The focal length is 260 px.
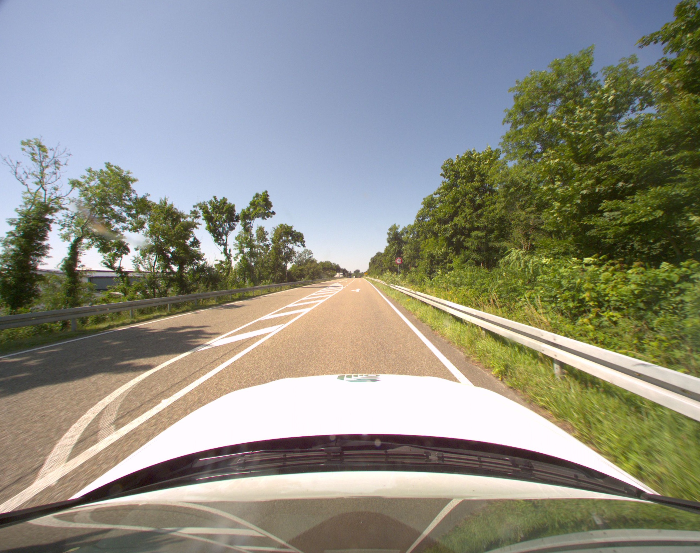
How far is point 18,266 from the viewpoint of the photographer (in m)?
10.4

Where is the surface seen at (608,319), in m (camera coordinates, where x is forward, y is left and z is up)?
(5.50, -5.33, -0.93)

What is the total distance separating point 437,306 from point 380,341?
315cm

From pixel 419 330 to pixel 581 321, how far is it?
341cm

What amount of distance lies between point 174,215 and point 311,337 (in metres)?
16.5

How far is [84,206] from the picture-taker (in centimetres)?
1271

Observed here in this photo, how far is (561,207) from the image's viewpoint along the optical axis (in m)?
7.87

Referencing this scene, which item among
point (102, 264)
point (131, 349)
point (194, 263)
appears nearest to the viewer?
point (131, 349)

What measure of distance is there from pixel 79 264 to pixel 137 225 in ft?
13.2

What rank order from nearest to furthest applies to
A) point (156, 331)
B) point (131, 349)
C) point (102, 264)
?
point (131, 349), point (156, 331), point (102, 264)

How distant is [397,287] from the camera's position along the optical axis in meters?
18.7

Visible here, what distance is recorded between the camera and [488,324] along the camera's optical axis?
4942 mm

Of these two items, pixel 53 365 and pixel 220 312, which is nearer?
pixel 53 365

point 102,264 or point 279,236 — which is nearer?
point 102,264

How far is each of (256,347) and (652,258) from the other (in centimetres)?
1214

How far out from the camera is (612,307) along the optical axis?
5676 millimetres

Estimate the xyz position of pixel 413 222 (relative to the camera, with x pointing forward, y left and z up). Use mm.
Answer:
(43392, -9745, 8572)

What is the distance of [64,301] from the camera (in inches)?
472

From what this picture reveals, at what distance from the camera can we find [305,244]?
2092 inches

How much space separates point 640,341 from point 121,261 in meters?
22.4

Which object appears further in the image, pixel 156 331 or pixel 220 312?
pixel 220 312

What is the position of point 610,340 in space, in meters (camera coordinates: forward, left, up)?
(4.85, -4.73, -1.20)

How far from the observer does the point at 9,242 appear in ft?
33.3
